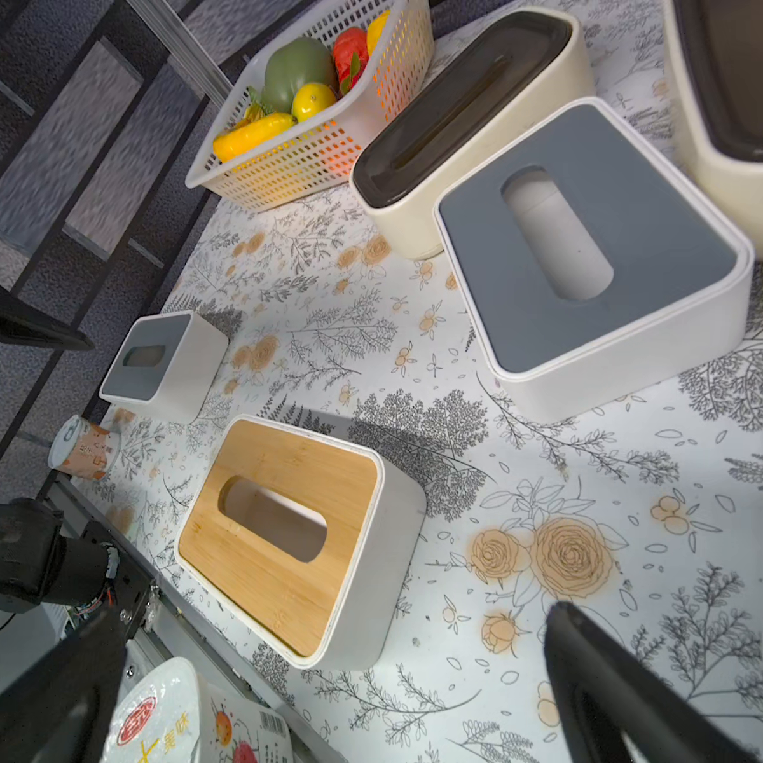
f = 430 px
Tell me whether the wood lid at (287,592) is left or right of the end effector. left
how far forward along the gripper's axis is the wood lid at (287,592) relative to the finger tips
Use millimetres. 119
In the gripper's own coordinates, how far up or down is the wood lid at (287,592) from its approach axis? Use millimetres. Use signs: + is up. -135
